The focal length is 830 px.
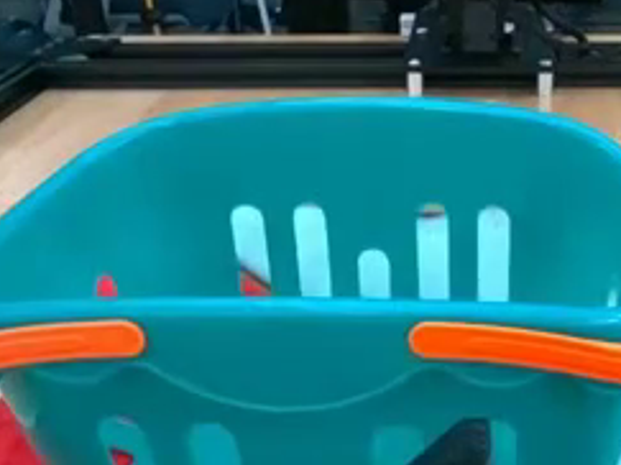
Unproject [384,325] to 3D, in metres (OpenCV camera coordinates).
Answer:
(0.018, 0.022, 0.198)

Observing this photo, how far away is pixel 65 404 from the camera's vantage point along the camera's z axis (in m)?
0.24

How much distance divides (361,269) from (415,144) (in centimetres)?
6.0

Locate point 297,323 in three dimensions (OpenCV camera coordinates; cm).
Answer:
(-0.2, 2.2, 20.2)

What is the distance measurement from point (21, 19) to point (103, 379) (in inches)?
153.84

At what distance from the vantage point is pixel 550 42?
0.69 m

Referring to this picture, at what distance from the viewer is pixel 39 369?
0.23 metres

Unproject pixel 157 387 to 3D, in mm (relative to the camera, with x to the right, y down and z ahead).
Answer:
(-39, 41, 226)

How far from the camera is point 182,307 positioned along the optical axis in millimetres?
210

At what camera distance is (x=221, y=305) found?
0.682 feet

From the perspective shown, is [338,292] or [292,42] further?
[292,42]

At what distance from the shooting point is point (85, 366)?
0.23 m

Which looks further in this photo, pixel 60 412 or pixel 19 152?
pixel 19 152

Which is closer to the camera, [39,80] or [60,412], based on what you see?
[60,412]

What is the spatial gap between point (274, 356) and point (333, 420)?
2.7 centimetres

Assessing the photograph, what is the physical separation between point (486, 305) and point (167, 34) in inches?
28.09

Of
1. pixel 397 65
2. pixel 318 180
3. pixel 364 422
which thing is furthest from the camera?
pixel 397 65

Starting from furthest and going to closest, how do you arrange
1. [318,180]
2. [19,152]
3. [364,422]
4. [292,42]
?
[292,42], [19,152], [318,180], [364,422]

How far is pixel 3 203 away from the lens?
21.75 inches

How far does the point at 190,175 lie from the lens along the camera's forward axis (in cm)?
35.8

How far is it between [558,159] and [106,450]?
7.69 inches

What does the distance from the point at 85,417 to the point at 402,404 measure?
8.8cm

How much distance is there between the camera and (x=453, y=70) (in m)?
0.68
